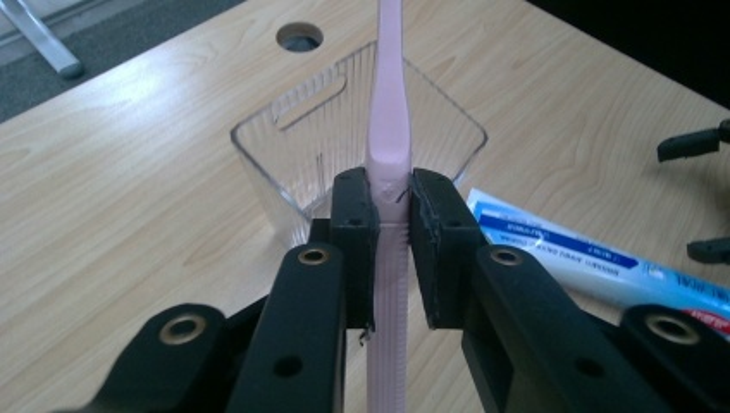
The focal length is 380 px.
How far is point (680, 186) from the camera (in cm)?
33.6
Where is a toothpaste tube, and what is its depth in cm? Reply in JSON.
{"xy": [594, 269], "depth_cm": 25.6}
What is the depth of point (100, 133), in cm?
31.4
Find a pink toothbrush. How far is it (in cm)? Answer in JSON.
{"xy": [388, 133], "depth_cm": 9.9}
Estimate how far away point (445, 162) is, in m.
0.243
